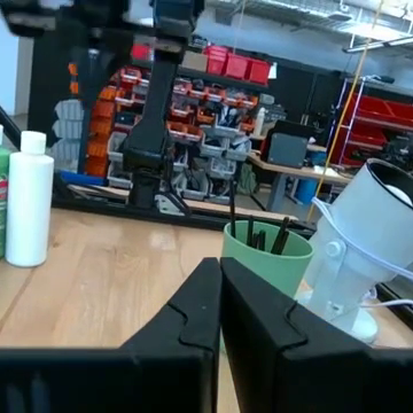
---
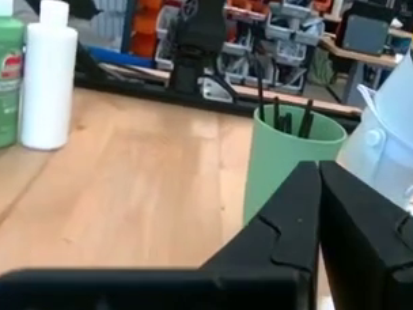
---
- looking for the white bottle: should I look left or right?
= left
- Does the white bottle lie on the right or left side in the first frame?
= left
